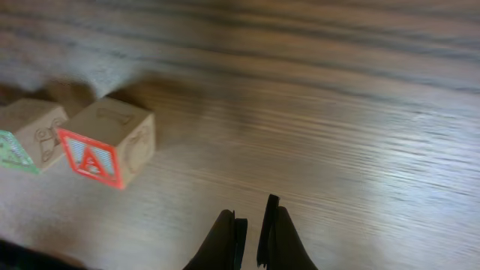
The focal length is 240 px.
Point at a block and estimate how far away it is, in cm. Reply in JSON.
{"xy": [107, 136], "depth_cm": 10.9}
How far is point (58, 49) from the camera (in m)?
0.122
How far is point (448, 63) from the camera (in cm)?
8.0
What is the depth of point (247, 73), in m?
0.101
